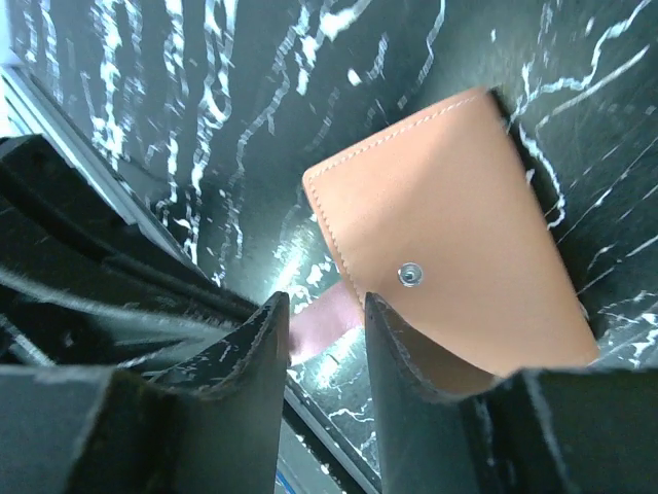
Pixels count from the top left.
Operator: how far apart point (384,440) and point (17,359)
[1] 20.2 cm
[2] 12.4 cm
Robot: [2]
Operator: From this vantage point, how far off is point (384,440)?
[1] 19.3 cm
[2] 10.6 cm
Robot: [2]
Operator: How much distance separates the camera from point (393,283)?
[1] 15.1 cm
[2] 9.1 cm
Robot: [1]
Operator: the depth at point (119,108)?
[1] 34.3 cm
[2] 51.5 cm
Robot: [1]
Operator: How far does the camera sit from point (17,359)?
[1] 13.5 cm
[2] 32.2 cm
[3] 20.8 cm
Robot: [1]
